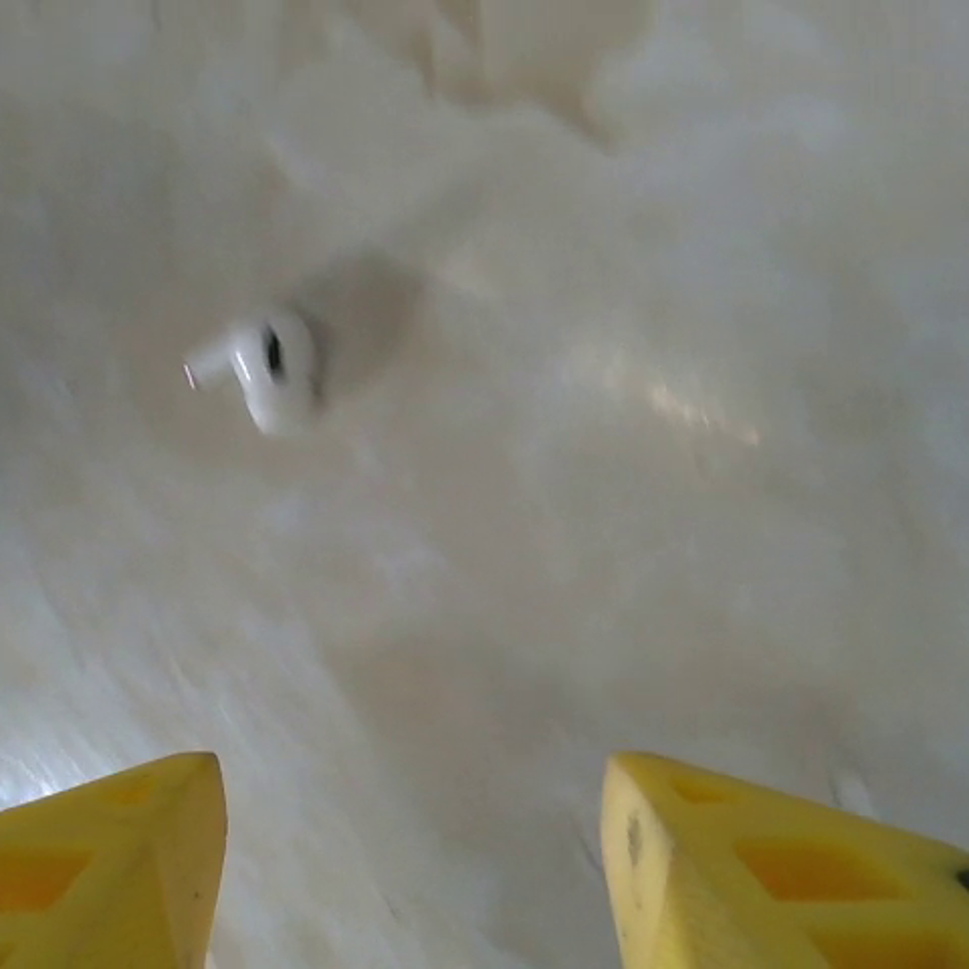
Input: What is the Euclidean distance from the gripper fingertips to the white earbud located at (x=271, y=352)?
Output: 96 mm.
